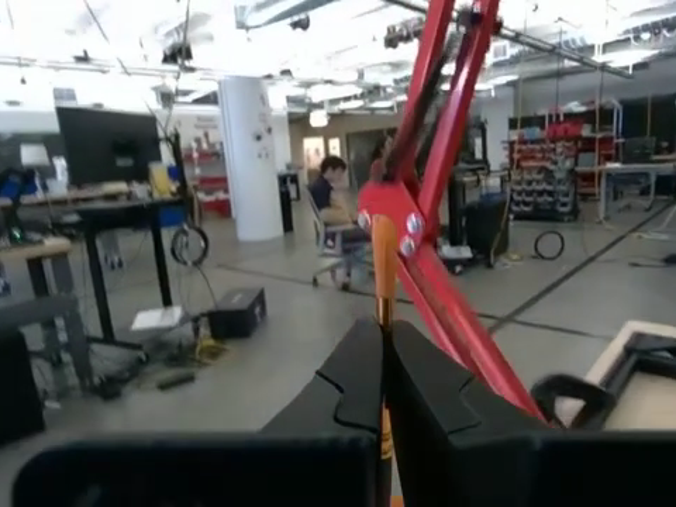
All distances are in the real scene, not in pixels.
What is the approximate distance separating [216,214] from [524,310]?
4.65 m

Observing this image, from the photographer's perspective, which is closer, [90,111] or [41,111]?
[90,111]

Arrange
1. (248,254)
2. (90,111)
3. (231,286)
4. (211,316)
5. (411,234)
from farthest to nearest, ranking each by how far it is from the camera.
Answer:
1. (248,254)
2. (231,286)
3. (211,316)
4. (90,111)
5. (411,234)

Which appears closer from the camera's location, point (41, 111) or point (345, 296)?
point (345, 296)

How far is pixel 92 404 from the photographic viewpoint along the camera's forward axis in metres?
2.29

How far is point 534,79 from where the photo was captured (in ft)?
17.34

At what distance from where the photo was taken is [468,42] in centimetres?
22.2

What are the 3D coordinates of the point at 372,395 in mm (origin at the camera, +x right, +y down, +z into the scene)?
(5, 21, 69)

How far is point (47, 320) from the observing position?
2289 millimetres

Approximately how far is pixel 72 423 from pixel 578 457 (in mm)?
2579

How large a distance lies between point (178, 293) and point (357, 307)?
154.3 cm

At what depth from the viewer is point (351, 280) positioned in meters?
4.01

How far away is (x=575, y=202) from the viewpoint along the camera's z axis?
17.912 feet

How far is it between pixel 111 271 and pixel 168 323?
7.638 ft

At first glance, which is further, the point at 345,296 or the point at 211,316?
the point at 345,296

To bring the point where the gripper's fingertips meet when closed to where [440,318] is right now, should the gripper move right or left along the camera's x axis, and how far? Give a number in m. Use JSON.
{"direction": "right", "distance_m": 0.048}

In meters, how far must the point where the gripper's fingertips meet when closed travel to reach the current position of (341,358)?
0.03

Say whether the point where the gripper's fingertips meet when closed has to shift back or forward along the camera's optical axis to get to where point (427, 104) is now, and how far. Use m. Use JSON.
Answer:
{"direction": "forward", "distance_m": 0.130}

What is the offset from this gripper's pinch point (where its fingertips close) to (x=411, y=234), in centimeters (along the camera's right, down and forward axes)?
(3.2, -3.1, 15.4)

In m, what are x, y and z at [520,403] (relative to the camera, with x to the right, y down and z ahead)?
(0.094, 0.077, 0.233)

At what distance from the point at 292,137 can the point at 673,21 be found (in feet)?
14.73

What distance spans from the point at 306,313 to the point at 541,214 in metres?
3.63

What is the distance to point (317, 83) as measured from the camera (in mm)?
5645

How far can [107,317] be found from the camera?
9.210 ft

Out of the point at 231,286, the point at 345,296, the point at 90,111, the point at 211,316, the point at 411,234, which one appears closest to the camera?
the point at 411,234

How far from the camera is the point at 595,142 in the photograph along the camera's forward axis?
5355 millimetres

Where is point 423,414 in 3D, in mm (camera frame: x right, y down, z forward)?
(13, 25, 70)
